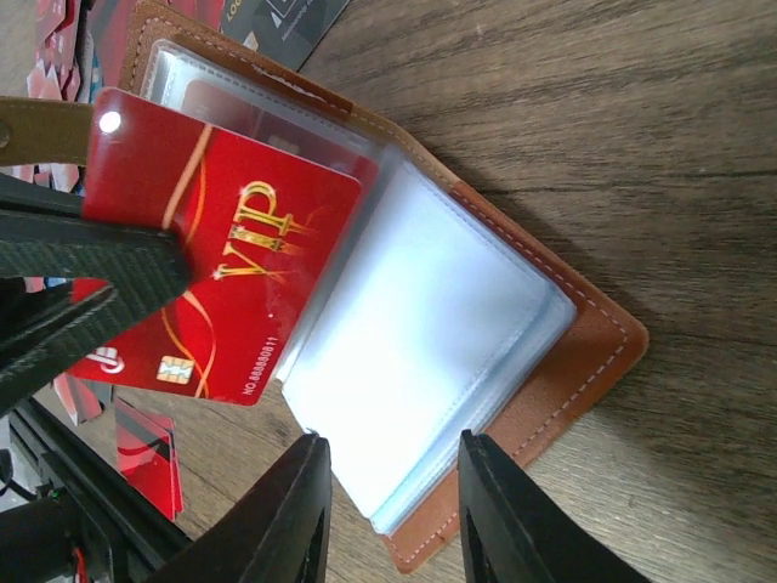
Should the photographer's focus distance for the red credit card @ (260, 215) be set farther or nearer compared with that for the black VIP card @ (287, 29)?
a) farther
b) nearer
b
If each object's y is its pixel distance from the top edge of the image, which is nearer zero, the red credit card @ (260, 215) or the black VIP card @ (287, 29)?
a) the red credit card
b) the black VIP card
b
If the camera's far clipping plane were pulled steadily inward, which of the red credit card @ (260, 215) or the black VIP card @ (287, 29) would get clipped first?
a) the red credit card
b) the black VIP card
b
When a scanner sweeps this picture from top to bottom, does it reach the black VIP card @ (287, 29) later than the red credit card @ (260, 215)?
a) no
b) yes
a
